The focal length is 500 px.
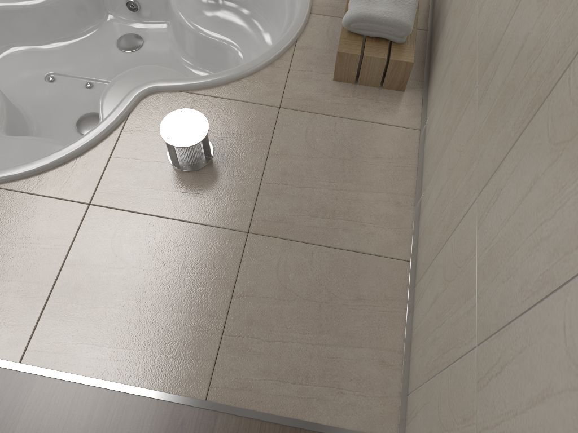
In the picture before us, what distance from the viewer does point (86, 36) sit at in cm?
278

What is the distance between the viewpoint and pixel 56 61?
8.81ft

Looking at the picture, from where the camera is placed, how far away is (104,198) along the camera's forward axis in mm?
1553

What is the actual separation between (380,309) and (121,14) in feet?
7.65

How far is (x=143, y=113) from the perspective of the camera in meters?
1.72

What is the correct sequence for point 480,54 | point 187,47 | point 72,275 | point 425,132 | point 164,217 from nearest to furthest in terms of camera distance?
1. point 480,54
2. point 72,275
3. point 164,217
4. point 425,132
5. point 187,47

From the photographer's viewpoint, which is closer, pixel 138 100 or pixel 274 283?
pixel 274 283

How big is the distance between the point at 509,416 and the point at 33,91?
8.73ft

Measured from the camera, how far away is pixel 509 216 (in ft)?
2.65

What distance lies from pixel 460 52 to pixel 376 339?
2.70ft

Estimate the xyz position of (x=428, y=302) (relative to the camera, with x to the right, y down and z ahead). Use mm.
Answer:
(347, 215, 1250)

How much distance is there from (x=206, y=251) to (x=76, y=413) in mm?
536

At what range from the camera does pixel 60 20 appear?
105 inches

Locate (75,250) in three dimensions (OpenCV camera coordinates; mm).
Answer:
(-624, 100, 1466)

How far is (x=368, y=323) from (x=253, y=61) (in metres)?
1.03

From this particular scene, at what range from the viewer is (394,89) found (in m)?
1.80

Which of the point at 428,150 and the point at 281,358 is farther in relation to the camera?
the point at 428,150

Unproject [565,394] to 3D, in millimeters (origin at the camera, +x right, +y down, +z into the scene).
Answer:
(305, 197, 552)

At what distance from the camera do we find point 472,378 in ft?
2.78

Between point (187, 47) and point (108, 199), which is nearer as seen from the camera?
point (108, 199)

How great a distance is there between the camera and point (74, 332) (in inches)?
53.1

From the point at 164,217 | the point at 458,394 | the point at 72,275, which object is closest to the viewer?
the point at 458,394

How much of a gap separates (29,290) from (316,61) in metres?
1.23
